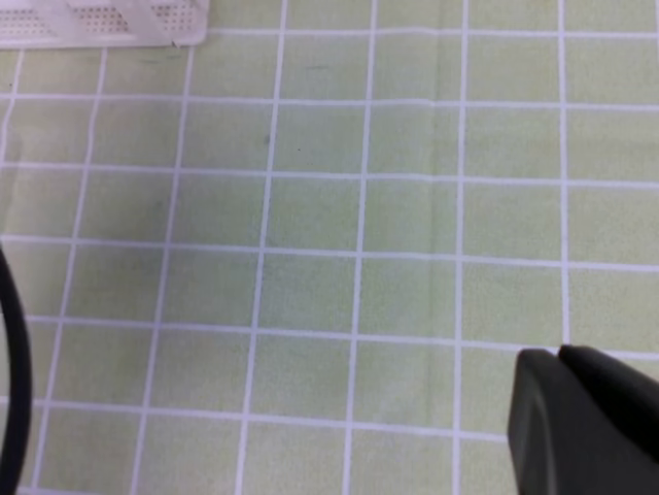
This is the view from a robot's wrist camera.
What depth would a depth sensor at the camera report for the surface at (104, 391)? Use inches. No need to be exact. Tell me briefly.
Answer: 12 in.
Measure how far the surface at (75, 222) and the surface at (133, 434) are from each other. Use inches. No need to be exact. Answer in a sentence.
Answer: That's roughly 4 in.
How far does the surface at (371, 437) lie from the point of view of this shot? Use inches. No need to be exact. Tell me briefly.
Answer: Around 11 in.
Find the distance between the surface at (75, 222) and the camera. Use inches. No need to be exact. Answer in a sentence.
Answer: The surface at (75, 222) sits about 12 in away.
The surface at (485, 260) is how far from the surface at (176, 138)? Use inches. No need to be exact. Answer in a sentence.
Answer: It's about 6 in.
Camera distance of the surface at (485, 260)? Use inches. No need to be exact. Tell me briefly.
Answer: Depth: 11 in.
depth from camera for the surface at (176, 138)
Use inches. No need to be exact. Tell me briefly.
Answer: About 13 in.
